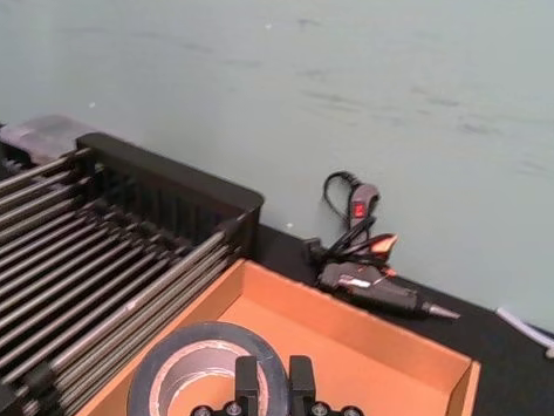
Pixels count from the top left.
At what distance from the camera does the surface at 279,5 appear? Approx. 41.2 cm
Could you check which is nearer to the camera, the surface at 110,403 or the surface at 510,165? The surface at 110,403
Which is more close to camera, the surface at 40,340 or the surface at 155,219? The surface at 40,340
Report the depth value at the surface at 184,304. Approx. 34.8 cm
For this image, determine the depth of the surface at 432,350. Approx. 33.8 cm
